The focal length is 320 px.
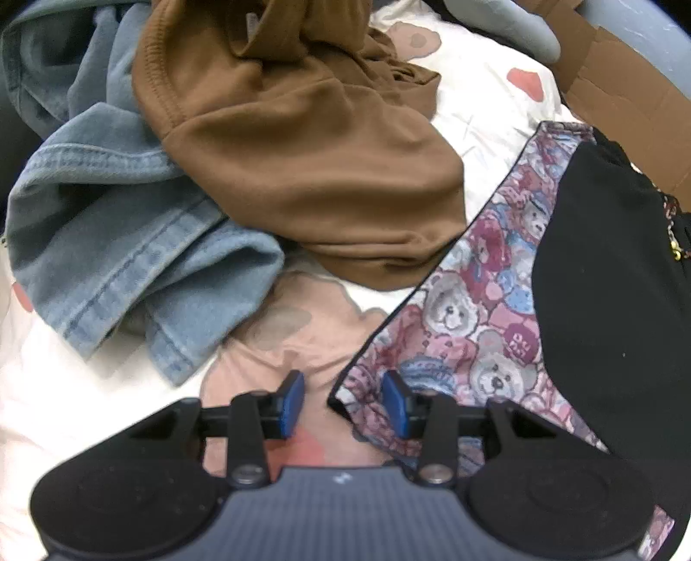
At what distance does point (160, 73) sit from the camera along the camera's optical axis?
0.11 metres

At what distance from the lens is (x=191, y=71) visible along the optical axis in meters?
0.12

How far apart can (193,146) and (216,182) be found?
21 millimetres

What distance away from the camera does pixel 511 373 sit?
0.17 meters

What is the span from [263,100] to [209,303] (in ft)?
0.37

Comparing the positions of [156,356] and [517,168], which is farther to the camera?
[517,168]

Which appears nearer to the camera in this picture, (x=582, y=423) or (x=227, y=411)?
(x=227, y=411)

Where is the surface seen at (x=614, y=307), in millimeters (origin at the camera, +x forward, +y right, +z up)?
(195, 229, -4)

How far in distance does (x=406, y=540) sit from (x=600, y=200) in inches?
14.93

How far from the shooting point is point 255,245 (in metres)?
0.14

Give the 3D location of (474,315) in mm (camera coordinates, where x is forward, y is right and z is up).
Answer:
(181, 80, -8)

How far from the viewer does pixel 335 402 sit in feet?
0.48

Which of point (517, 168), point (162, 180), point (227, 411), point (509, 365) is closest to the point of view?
point (227, 411)

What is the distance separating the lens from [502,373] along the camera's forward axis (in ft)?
0.55

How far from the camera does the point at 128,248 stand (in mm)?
126

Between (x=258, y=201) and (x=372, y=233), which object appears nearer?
(x=258, y=201)

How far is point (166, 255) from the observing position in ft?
0.44

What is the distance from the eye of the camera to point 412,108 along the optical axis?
0.24m

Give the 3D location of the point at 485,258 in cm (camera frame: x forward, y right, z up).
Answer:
(19.5, 9.4, 2.9)

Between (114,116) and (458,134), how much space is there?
27.4cm

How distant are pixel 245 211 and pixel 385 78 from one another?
191 millimetres

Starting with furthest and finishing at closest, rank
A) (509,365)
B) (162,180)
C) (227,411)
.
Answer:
1. (509,365)
2. (162,180)
3. (227,411)

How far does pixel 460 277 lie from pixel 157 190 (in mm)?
175
